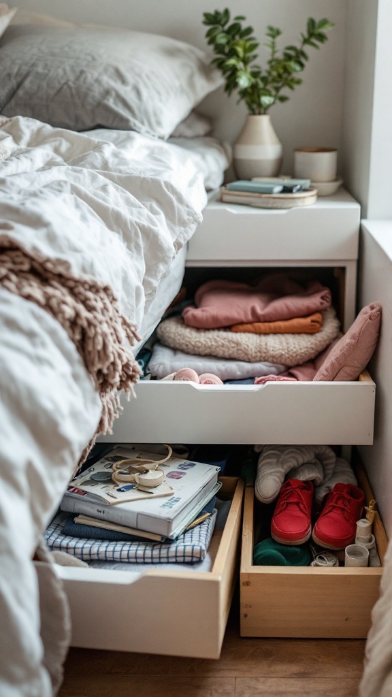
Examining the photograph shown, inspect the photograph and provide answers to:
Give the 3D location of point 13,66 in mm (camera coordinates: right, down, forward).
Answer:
(-440, -679, 1596)

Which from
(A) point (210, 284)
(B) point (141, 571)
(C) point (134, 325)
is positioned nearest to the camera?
(C) point (134, 325)

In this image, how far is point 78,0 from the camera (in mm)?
1993

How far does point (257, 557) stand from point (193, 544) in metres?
0.17

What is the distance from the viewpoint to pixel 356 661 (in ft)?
3.58

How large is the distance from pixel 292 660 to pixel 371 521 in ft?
0.94

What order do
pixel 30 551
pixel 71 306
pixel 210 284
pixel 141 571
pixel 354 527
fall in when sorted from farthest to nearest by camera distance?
pixel 210 284
pixel 354 527
pixel 141 571
pixel 71 306
pixel 30 551

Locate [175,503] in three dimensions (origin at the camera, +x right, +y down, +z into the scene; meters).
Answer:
(-0.03, 0.26, 1.11)

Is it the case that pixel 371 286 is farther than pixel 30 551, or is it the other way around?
pixel 371 286

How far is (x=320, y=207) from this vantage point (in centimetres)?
154

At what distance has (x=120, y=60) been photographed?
160 centimetres

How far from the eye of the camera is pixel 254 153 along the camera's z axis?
5.93ft

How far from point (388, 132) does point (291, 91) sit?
0.59m

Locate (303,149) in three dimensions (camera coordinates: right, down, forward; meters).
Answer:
(0.30, -0.56, 1.86)

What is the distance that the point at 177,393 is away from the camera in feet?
4.19

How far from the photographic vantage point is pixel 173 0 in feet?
6.42

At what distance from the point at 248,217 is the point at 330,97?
2.24ft

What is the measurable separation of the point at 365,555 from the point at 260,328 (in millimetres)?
555

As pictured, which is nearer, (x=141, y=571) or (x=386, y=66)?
(x=141, y=571)

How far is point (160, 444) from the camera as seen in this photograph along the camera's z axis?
56.4 inches

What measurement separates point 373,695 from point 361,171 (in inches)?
47.0

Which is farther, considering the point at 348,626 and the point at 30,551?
the point at 348,626

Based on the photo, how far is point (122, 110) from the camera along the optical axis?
1.53 metres
